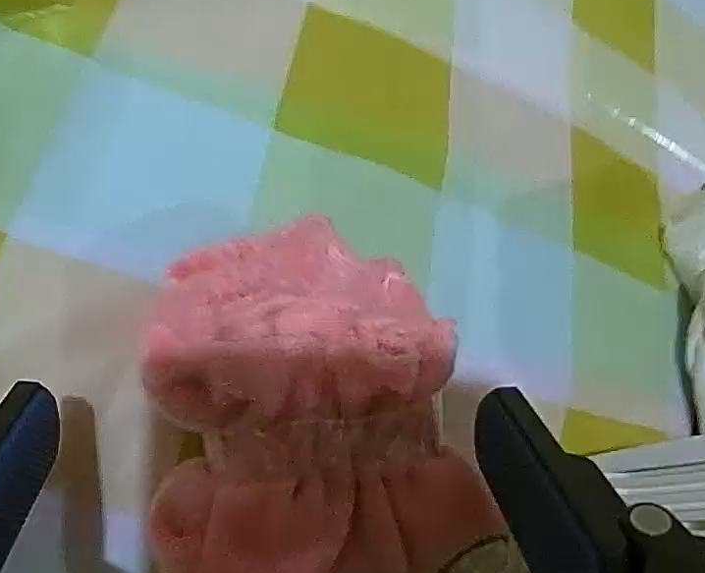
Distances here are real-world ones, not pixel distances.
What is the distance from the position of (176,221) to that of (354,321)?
60 mm

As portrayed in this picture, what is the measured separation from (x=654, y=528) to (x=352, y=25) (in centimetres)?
17.5

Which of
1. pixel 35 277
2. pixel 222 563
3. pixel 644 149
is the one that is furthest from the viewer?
pixel 644 149

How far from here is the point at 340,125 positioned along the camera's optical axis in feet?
0.580

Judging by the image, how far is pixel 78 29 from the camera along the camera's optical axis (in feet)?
0.480

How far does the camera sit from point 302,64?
17.8 centimetres

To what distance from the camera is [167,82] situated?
0.156 meters

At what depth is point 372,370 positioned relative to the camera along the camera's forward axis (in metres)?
0.112

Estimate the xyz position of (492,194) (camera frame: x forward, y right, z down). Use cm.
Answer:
(19.5, 4.7, -2.9)

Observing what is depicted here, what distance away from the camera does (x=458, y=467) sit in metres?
0.119

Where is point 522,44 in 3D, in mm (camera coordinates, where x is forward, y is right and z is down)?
(224, 71, -94)

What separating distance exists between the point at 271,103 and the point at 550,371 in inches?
4.66

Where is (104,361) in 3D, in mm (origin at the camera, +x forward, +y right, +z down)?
(130, -56, 18)

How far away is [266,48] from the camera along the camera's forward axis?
0.173 meters

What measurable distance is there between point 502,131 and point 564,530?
15.7 cm

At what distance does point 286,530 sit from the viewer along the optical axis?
0.354 feet

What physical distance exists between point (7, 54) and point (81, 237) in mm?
57

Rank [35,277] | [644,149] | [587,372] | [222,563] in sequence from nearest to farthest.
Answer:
[222,563] → [35,277] → [587,372] → [644,149]

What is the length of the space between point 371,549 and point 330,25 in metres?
0.157

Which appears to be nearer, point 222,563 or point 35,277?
point 222,563

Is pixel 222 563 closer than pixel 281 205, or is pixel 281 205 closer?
pixel 222 563

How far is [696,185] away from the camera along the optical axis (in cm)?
25.1
